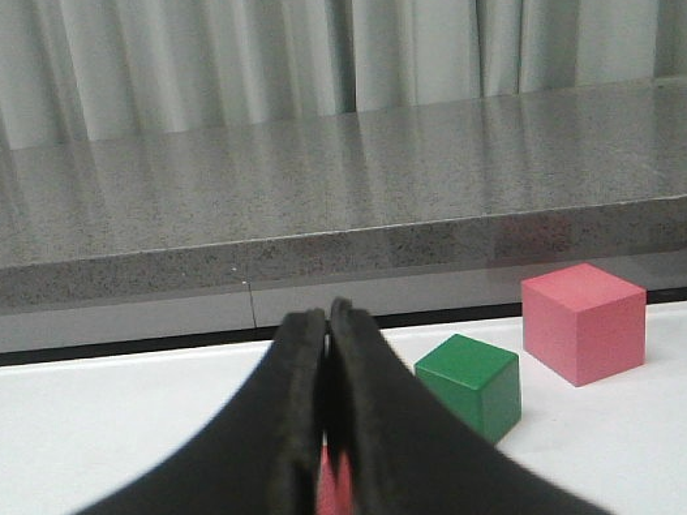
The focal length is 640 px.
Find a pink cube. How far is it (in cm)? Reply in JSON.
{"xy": [583, 314], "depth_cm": 44.6}
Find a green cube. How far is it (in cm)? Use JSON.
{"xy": [471, 376], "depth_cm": 40.3}
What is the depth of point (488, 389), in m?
0.397
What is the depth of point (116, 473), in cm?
43.5
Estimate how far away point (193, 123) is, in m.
1.157
